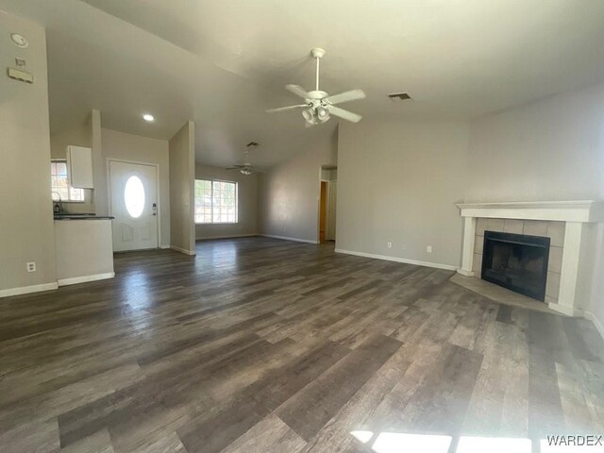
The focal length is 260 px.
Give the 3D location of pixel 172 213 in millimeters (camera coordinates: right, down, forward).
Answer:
(-3338, -328, 6715)

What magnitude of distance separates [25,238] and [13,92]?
169 centimetres

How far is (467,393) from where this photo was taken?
1639 millimetres

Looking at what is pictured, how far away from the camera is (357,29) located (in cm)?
260

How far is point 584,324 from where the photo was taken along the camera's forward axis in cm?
275

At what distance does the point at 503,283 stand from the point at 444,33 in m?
3.46

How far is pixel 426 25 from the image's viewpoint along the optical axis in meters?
2.45

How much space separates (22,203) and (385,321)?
441 cm

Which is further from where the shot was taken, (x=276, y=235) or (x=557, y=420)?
(x=276, y=235)

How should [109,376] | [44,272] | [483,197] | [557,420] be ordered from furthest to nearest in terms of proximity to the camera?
[483,197] → [44,272] → [109,376] → [557,420]

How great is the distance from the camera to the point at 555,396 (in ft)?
5.34

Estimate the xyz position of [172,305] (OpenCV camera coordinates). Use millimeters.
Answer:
(-1458, 886, 2934)

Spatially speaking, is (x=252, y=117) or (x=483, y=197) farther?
(x=252, y=117)

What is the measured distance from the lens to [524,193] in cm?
386

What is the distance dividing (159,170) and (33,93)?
349 cm

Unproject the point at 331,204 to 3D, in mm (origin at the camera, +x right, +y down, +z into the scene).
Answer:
(1035, -772, 9086)

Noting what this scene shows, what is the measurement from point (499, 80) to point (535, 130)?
1101 millimetres

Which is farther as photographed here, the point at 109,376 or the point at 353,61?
the point at 353,61

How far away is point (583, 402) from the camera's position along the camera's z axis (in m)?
1.59

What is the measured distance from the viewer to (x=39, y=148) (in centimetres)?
321

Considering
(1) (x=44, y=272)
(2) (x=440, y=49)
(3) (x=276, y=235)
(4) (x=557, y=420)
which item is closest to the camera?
(4) (x=557, y=420)

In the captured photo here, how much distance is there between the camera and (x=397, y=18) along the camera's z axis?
7.87ft

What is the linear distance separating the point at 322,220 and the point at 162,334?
7179mm
